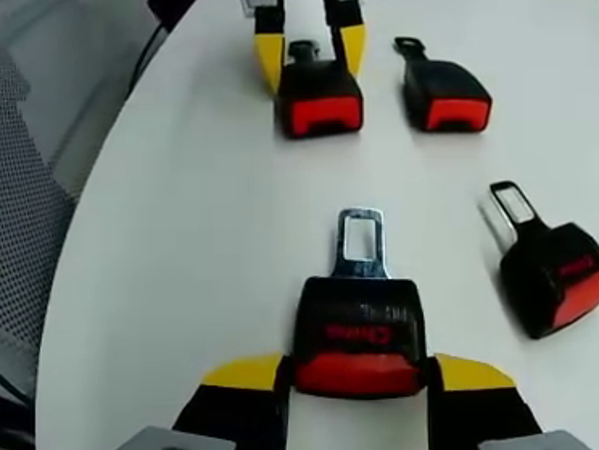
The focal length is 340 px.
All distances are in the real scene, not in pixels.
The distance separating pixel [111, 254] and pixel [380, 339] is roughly 6 in.
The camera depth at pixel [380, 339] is 5 in.
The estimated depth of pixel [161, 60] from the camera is 13 in.
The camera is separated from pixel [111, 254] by 7 in.
